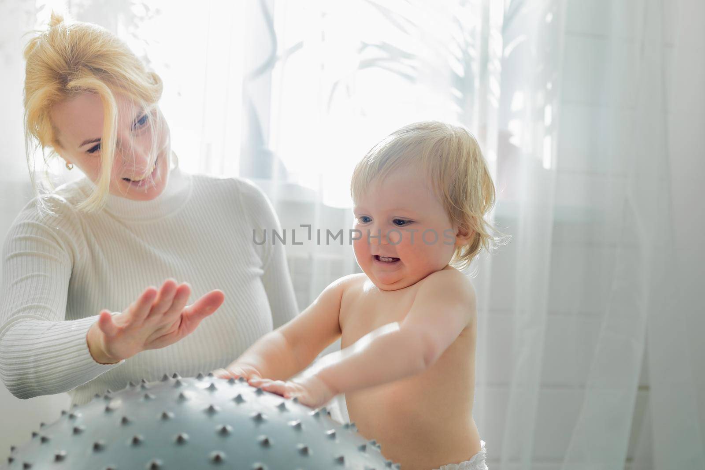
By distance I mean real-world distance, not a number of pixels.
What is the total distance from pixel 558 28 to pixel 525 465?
1185 millimetres

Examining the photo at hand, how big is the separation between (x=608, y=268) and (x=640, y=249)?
10cm

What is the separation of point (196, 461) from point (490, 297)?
50.9 inches

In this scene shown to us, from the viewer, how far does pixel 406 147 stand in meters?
0.80

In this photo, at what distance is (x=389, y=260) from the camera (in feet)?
2.64

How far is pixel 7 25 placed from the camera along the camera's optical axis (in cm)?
131

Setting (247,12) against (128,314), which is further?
(247,12)

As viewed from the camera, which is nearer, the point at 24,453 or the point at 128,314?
the point at 24,453

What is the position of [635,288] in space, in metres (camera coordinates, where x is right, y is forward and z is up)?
(0.77, 1.60, -0.15)

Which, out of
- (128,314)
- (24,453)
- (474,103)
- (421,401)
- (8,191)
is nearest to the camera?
(24,453)

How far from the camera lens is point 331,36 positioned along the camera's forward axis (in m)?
1.48

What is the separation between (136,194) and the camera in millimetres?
1036

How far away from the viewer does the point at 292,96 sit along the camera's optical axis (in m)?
1.48

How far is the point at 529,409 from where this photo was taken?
1551 mm

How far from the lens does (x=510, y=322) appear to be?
5.41ft

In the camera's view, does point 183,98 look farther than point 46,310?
Yes

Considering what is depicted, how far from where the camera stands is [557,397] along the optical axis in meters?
1.67

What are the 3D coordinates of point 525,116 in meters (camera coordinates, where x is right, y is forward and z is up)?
(0.48, 1.63, 0.33)

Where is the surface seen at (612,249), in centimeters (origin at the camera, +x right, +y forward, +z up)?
(73, 164, -4)

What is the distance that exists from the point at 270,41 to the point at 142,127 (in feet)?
1.99

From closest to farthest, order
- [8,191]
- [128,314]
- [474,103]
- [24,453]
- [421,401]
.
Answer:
[24,453], [128,314], [421,401], [8,191], [474,103]

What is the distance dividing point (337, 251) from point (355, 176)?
68 centimetres

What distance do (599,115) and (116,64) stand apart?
1313mm
